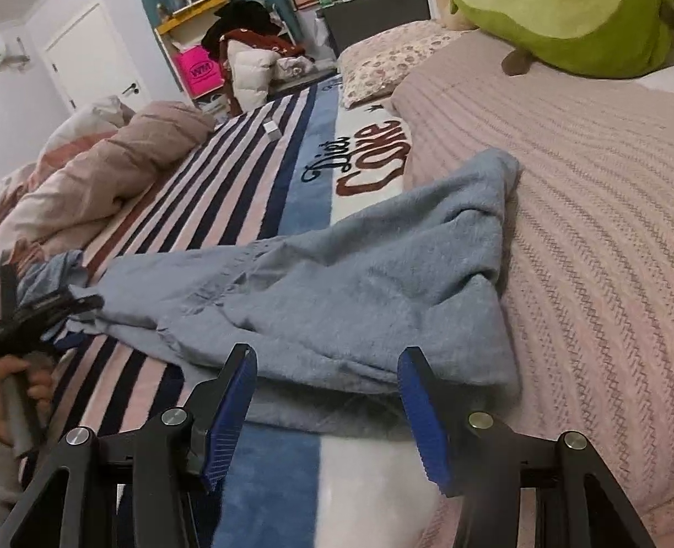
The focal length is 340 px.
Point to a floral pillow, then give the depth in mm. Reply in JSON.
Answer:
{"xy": [386, 56], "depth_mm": 645}

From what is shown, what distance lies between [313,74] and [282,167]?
1.406 m

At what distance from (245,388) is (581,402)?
12.0 centimetres

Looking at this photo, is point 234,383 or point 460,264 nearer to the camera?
point 234,383

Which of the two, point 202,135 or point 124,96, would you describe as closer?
point 202,135

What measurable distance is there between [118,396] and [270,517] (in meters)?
0.209

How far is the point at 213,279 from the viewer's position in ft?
1.110

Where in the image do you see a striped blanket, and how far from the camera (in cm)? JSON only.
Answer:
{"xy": [232, 189], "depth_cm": 56.4}

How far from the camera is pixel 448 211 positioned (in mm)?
183

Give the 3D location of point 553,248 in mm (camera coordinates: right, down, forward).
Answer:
(104, -11, 138)

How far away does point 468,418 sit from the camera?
76 mm

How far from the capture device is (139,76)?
2317 mm

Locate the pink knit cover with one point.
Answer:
[634,234]

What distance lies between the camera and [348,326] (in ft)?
0.581

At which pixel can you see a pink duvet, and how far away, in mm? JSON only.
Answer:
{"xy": [110, 166], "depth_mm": 675}

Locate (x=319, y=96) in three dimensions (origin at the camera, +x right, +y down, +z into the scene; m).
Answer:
(-0.046, -0.507, 0.876)

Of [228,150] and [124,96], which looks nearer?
[228,150]

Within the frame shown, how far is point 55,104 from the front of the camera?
7.197ft

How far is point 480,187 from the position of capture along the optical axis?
17.5cm

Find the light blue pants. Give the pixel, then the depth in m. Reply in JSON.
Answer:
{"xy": [331, 293], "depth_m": 0.206}

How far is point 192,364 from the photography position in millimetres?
256

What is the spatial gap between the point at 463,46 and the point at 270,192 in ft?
1.263
